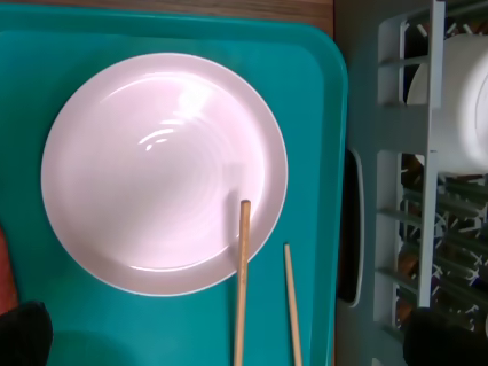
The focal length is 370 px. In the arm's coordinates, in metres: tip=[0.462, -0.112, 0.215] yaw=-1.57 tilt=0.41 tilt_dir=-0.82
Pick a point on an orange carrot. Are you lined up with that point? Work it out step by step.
Orange carrot: at (0, 287)
Going straight down, the gripper lands at: (145, 185)
Gap right in the image ≈ -0.105 m
Gap up in the image ≈ -0.067 m
Image right, in the arm's axes = (cos(yaw), sin(yaw)) = (cos(-1.57), sin(-1.57)) = (0.001, -1.000)
Image up, in the arm's axes = (-sin(yaw), cos(yaw)) = (1.000, 0.001)
Move = gap right × image right + gap up × image up = -0.105 × (0.001, -1.000) + (-0.067) × (1.000, 0.001) = (-0.067, 0.105) m
Target = tip + move = (0.462, -0.112) + (-0.067, 0.105) = (0.395, -0.007) m
Distance to move = √((-0.067)² + 0.105²) = 0.125 m
Lined up (within 0.02 m)? 0.125 ≥ 0.02, so no
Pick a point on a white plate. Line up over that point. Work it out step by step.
White plate: at (165, 149)
Going straight down, the gripper lands at: (145, 185)
Gap right in the image ≈ 0.017 m
Gap up in the image ≈ 0.028 m
Image right, in the arm's axes = (cos(yaw), sin(yaw)) = (cos(-1.57), sin(-1.57)) = (0.001, -1.000)
Image up, in the arm's axes = (-sin(yaw), cos(yaw)) = (1.000, 0.001)
Move = gap right × image right + gap up × image up = 0.017 × (0.001, -1.000) + 0.028 × (1.000, 0.001) = (0.028, -0.017) m
Target = tip + move = (0.462, -0.112) + (0.028, -0.017) = (0.490, -0.129) m
Distance to move = √(0.028² + (-0.017)²) = 0.033 m
Lined up before moving (within 0.02 m)? 0.033 ≥ 0.02, so no
